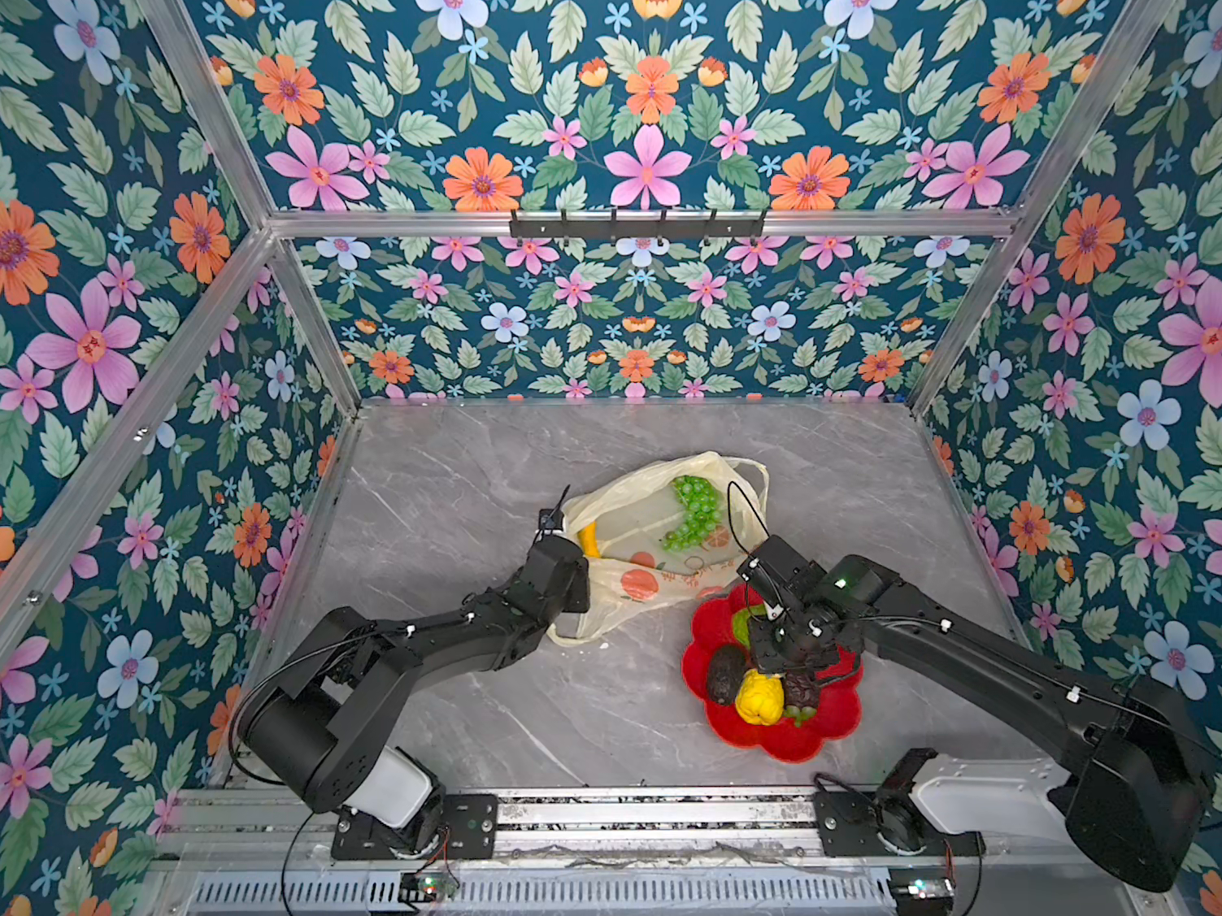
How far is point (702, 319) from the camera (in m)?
1.12
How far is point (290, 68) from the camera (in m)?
0.79
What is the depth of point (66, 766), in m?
0.63
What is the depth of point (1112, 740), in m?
0.41
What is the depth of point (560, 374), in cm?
121.8
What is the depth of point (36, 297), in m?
0.59
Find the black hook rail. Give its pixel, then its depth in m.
(611, 230), 0.937 m
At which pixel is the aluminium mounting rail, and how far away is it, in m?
(585, 835), 0.757 m
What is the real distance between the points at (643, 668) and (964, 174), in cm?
89.4
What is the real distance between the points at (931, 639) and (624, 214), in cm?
74.7
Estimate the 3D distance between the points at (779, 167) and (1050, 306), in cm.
46.8
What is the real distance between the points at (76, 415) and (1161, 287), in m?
1.27
